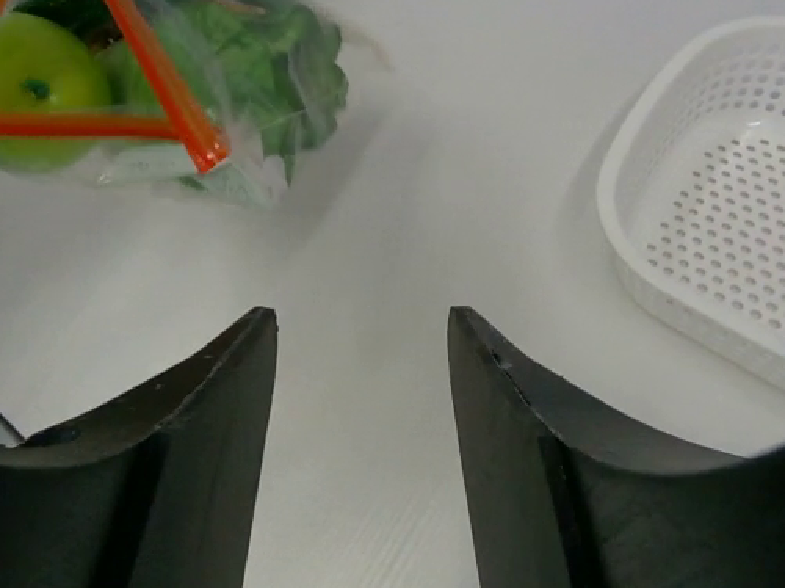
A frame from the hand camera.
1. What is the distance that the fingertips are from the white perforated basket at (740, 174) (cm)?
41.4 cm
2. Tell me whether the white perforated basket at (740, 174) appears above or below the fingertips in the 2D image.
above
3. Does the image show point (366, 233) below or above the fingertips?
above
